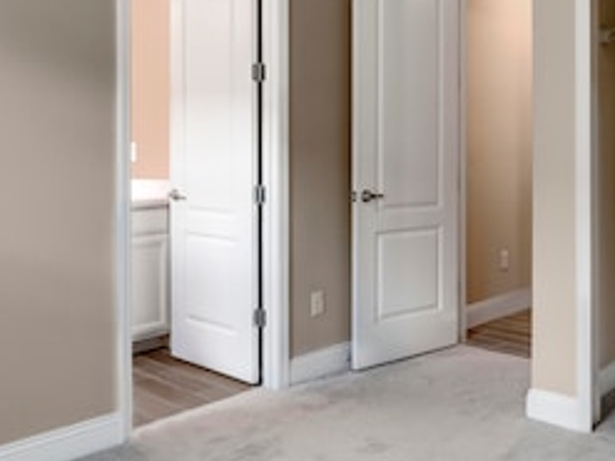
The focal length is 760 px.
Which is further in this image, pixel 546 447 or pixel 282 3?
pixel 282 3

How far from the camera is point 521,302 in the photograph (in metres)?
5.50

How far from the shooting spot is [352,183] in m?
4.12

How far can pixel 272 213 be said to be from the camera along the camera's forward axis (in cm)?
386

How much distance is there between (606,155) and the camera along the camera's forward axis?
3352 millimetres

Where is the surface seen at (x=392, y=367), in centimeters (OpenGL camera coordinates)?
(48, -72, -421)

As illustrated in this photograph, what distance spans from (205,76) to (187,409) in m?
1.68

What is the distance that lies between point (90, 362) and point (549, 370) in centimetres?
189

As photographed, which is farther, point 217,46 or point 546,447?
point 217,46

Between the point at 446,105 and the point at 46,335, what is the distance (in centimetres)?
247

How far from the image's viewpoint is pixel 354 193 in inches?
161

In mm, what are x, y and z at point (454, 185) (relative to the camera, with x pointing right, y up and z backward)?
(892, 275, -4497)

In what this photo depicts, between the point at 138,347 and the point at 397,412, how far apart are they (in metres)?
1.88

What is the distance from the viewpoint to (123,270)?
327 centimetres

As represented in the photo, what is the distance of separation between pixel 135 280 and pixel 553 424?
2.53 metres

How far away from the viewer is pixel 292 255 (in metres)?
3.94

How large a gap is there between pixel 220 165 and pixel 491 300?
227cm

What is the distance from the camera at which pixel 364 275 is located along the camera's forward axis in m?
4.15

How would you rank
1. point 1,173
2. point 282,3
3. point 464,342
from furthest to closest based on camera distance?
point 464,342 > point 282,3 > point 1,173

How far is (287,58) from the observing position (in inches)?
149

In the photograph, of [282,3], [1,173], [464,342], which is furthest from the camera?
[464,342]

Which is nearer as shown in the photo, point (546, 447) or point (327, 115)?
point (546, 447)

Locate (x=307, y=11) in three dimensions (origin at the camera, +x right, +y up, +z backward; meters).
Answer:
(0.01, 1.14, -3.86)
